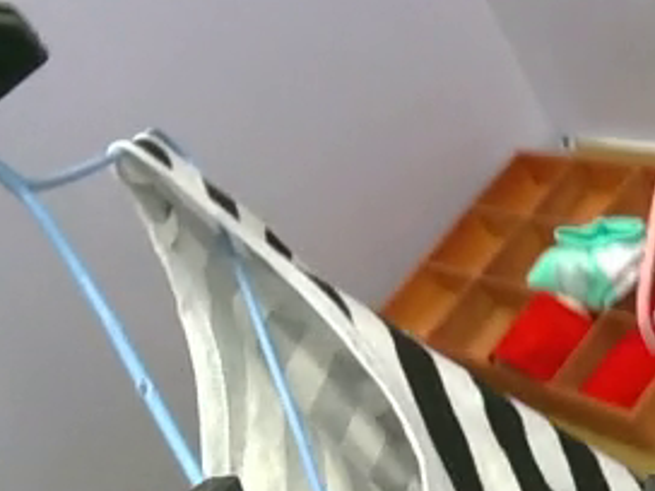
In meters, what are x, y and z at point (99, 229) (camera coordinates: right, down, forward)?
(-0.191, -0.010, 0.857)

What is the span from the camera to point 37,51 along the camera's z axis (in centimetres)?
26.4

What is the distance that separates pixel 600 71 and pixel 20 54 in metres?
0.82

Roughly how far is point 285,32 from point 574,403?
1.434ft

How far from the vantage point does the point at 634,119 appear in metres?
0.99

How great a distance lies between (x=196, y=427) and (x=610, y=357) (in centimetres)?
40.9

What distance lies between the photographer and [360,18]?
960mm

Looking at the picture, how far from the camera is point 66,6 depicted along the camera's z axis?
2.688 feet

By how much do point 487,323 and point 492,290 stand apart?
0.03 metres

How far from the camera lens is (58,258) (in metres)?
0.84

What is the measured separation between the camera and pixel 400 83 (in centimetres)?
99.6

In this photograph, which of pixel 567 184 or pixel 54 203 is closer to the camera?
pixel 54 203

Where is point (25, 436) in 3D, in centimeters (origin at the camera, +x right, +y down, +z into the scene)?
(-25.8, 16.7, 84.7)

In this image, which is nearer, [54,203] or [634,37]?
[54,203]

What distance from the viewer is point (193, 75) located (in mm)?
882

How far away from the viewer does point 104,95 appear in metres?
0.85

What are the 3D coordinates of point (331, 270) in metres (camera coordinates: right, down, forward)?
(0.006, 0.027, 0.984)

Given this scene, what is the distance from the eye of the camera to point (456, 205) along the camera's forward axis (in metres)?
1.06

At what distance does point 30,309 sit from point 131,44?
0.24 meters

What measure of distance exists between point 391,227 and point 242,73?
22.6 cm
